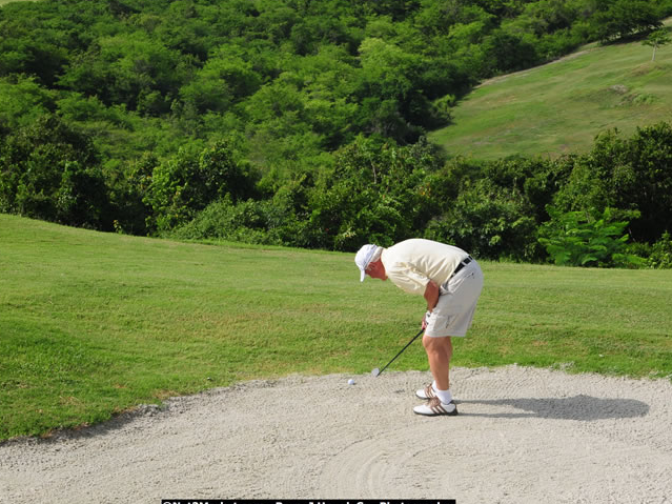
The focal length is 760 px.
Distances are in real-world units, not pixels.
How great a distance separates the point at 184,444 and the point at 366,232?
84.1ft

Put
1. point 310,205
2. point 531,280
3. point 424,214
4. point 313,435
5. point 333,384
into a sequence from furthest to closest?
point 424,214
point 310,205
point 531,280
point 333,384
point 313,435

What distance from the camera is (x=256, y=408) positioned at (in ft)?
33.5

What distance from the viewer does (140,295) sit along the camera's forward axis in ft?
50.8

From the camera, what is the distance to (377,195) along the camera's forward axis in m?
37.4

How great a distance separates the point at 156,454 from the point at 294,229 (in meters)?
25.0

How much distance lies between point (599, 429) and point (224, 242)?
2120 centimetres

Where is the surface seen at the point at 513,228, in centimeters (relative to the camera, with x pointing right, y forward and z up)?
(772, 3286, 101)

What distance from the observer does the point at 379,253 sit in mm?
9599

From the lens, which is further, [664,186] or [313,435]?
[664,186]

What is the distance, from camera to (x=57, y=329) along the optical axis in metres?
12.5

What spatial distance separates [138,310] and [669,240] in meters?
28.1

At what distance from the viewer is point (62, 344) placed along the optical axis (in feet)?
38.8

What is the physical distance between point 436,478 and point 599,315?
8237 millimetres

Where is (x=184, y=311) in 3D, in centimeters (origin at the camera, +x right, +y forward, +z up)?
(-288, 1441, -114)

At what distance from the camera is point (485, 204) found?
3371cm

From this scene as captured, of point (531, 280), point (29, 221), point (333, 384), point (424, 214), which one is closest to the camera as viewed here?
point (333, 384)

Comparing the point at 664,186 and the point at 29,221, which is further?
the point at 664,186

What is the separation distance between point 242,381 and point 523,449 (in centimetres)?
427

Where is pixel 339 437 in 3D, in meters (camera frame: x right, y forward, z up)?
(0.04, 9.29, -2.27)

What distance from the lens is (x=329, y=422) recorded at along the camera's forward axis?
9.75 meters

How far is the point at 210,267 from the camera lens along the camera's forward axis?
70.6 feet

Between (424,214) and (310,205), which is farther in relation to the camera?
(424,214)
